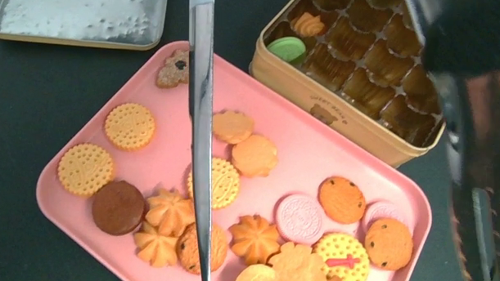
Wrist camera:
Query: What width must the gripper clear to close on the green cookie near (287, 47)? Report lengths in cm. Number only.
Result: 3.1
Query: depth from camera for the green cookie near (287, 47)
Report lengths in cm. Number only.
Result: 34.4
Query: I'm wondering how far the gold tin near (349, 113) is from the pink tray near (304, 167). Report lengths in cm. Number only.
Result: 6.5
